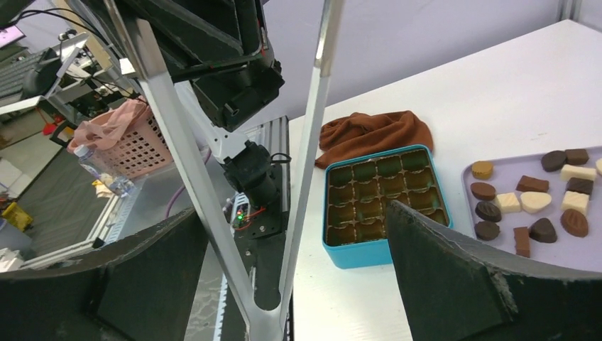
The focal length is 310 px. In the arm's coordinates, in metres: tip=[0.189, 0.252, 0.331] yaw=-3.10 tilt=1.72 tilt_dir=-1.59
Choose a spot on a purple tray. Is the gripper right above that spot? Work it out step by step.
Purple tray: pixel (576, 252)
Going straight down, the gripper lands: below the image
Error right in the image ≈ 0.243 m
Error up in the image ≈ 0.111 m
Image right, in the arm's axes = (cos(yaw), sin(yaw)) = (cos(-3.10), sin(-3.10)) = (-0.999, -0.042)
Image up, in the arm's axes = (-sin(yaw), cos(yaw)) = (0.042, -0.999)
Move = error right × image right + error up × image up = 0.243 × (-0.999, -0.042) + 0.111 × (0.042, -0.999) = (-0.238, -0.121) m
Goal = tip + move = (0.189, 0.252) + (-0.238, -0.121) = (-0.049, 0.131) m
Length of the move = √((-0.238)² + (-0.121)²) = 0.267 m
Lined up (within 0.02 m)? 0.267 ≥ 0.02, so no
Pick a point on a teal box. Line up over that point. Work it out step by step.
Teal box: pixel (379, 177)
Going straight down, the gripper lands: below the image
Error right in the image ≈ 0.043 m
Error up in the image ≈ 0.281 m
Image right, in the arm's axes = (cos(yaw), sin(yaw)) = (cos(-3.10), sin(-3.10)) = (-0.999, -0.042)
Image up, in the arm's axes = (-sin(yaw), cos(yaw)) = (0.042, -0.999)
Move = error right × image right + error up × image up = 0.043 × (-0.999, -0.042) + 0.281 × (0.042, -0.999) = (-0.031, -0.283) m
Goal = tip + move = (0.189, 0.252) + (-0.031, -0.283) = (0.158, -0.031) m
Length of the move = √((-0.031)² + (-0.283)²) = 0.285 m
Already lined up (within 0.02 m)? 0.285 ≥ 0.02, so no
